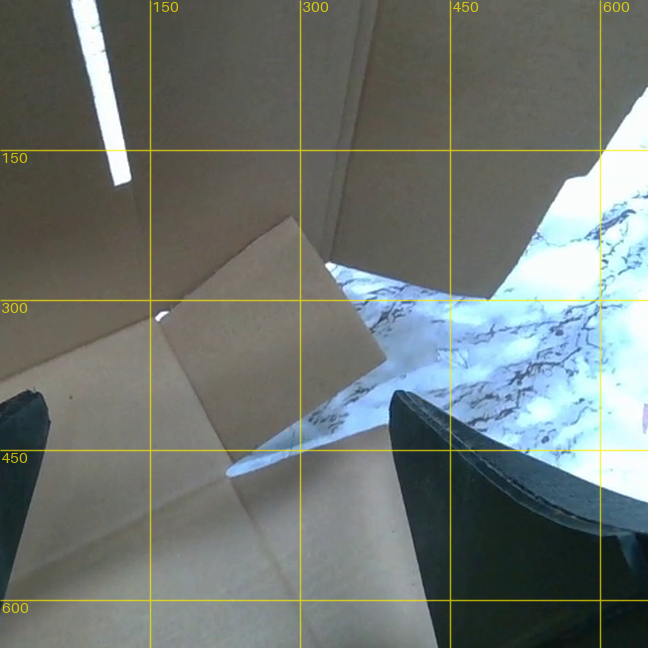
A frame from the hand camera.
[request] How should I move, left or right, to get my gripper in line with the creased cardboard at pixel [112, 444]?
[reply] Left.
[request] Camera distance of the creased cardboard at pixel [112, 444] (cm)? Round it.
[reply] Roughly 18 centimeters.
